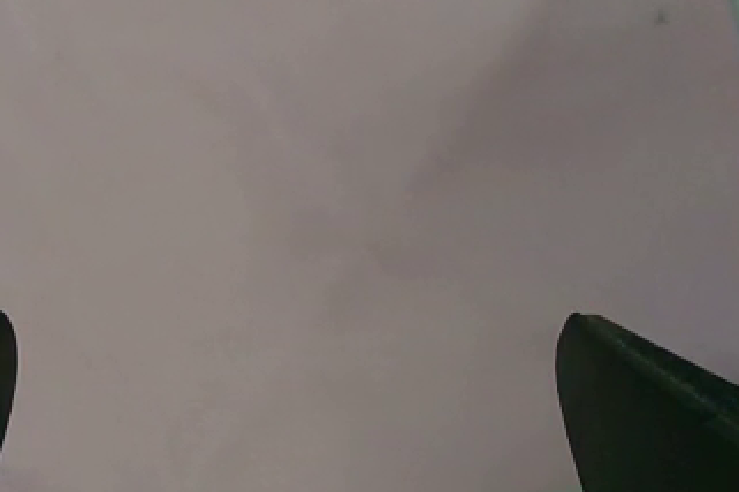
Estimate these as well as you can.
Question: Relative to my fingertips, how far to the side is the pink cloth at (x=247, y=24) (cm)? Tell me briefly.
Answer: Approximately 1.1 cm left.

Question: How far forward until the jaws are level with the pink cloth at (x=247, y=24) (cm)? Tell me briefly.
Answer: Around 17.5 cm to go.

